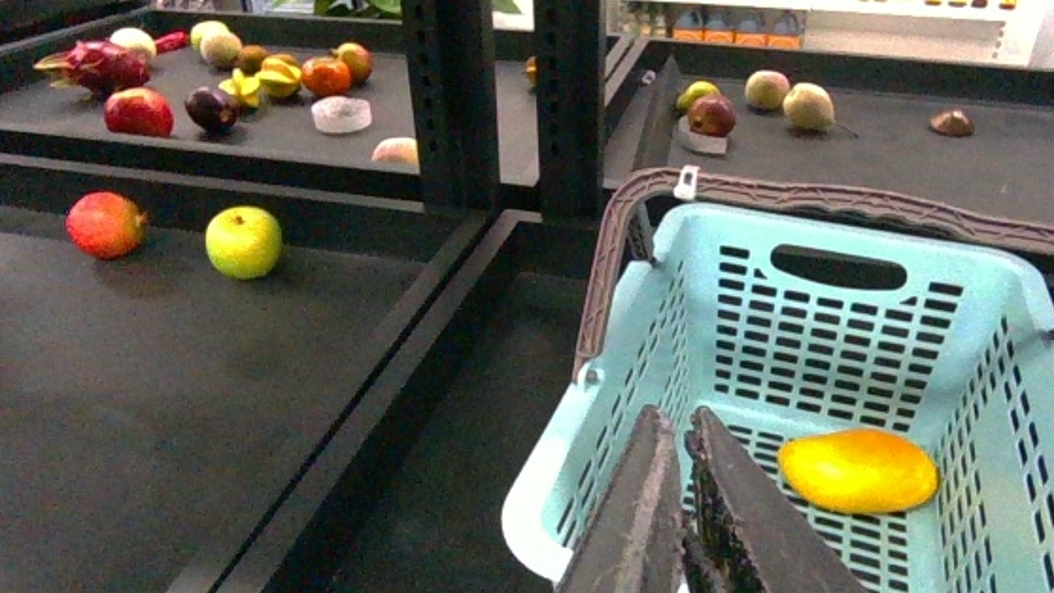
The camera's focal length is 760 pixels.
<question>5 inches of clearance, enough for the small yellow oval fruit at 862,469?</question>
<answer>Yes</answer>
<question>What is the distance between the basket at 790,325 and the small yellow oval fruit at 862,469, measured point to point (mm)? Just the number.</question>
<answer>132</answer>
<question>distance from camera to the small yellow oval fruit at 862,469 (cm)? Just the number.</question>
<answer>56.8</answer>
